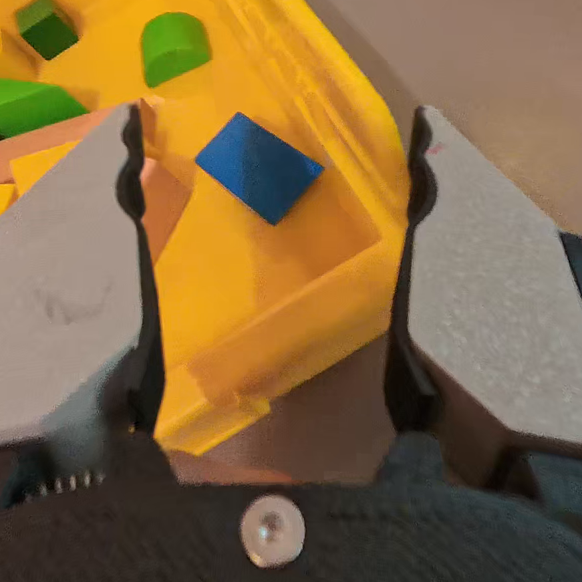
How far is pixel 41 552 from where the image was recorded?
2.18 inches

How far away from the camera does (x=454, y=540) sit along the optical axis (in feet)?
0.187

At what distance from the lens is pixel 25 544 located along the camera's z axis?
56 millimetres

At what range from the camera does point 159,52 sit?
25.1cm

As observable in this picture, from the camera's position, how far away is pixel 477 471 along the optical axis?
7.5cm

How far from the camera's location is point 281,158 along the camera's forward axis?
214 millimetres

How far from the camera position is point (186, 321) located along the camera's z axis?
222mm

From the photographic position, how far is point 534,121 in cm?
20.0

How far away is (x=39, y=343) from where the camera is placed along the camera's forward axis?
7.5cm
